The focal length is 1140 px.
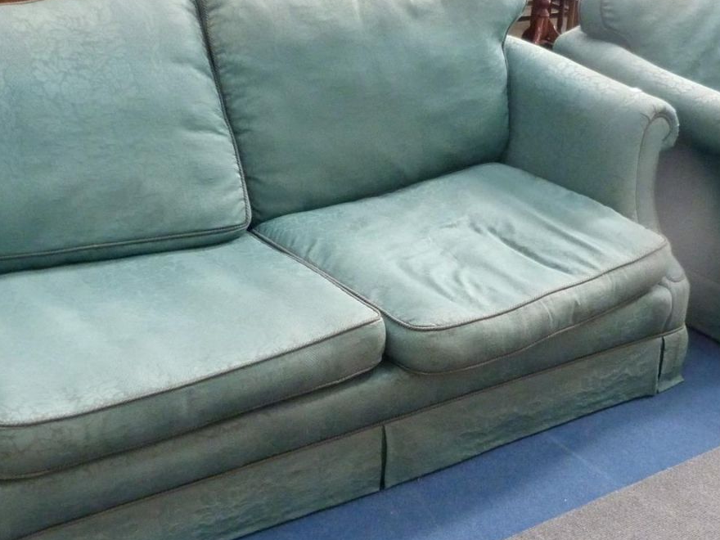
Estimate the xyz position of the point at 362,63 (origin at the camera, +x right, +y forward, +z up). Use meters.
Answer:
(0.01, 2.47, 0.44)

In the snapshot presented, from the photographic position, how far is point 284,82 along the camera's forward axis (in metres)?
2.40

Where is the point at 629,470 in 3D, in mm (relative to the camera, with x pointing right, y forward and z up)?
(555, 2302, -412)

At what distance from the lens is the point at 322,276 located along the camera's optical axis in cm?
219

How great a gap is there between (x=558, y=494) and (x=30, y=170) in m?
1.18

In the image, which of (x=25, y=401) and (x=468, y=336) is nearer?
(x=25, y=401)

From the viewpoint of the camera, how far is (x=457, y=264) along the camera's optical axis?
2252 mm

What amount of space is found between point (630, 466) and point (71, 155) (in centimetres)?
126

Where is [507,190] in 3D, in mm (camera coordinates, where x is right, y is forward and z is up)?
(336, 2588, 180)

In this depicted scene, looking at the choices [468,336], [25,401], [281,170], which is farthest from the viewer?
[281,170]

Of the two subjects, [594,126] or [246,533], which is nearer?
[246,533]

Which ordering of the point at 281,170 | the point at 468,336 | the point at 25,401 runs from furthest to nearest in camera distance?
the point at 281,170 → the point at 468,336 → the point at 25,401

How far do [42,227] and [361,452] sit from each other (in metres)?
0.72

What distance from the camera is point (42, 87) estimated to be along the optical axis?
7.09 ft

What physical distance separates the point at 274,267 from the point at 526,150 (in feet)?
2.59

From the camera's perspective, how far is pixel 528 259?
2287mm

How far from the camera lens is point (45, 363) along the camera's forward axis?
1.84 m

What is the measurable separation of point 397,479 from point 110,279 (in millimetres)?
666

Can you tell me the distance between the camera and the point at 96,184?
2.20 metres

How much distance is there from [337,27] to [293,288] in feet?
2.11

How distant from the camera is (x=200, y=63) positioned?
2331 millimetres

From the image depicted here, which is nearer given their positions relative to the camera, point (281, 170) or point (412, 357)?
point (412, 357)

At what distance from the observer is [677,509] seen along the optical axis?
2.18 m
